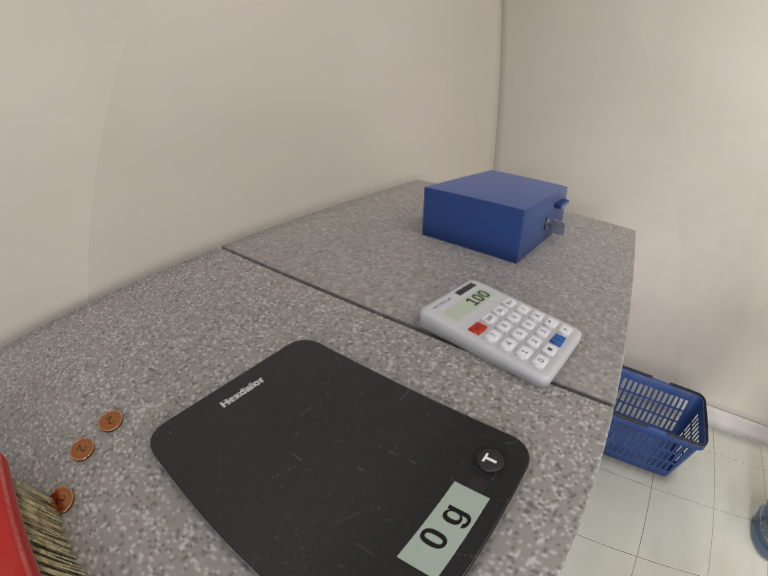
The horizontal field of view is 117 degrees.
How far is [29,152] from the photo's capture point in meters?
0.286

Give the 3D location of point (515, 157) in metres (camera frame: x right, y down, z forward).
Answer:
(0.519, -0.516, 1.369)

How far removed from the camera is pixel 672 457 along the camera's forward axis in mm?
1055

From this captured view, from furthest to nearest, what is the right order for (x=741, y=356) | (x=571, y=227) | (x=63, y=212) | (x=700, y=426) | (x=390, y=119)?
(x=741, y=356) → (x=700, y=426) → (x=390, y=119) → (x=571, y=227) → (x=63, y=212)

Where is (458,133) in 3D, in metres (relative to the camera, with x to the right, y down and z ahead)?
(0.238, -0.493, 1.121)

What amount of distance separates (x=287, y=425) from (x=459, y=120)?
1.108 meters

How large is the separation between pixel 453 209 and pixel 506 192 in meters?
0.097

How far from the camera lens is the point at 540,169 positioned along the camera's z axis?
52.24 inches

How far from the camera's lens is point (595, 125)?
3.697 ft

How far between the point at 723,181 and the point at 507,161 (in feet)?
2.816

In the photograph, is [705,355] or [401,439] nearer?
[401,439]

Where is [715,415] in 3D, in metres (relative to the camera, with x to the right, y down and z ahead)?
(1.457, 0.561, 1.137)

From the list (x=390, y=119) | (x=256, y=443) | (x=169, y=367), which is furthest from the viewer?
(x=390, y=119)

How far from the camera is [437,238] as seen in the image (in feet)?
1.957

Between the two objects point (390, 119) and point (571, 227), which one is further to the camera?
point (390, 119)

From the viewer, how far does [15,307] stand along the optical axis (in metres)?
0.316

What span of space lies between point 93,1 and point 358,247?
52.6 cm

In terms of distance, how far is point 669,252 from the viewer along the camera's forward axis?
112.0 centimetres

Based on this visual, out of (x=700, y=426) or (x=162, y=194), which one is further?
(x=700, y=426)

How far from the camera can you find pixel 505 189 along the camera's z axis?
1.922 ft

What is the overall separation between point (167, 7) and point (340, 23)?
355 millimetres

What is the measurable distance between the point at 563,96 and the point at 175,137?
1.282 meters

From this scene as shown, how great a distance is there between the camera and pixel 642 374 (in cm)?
119.5
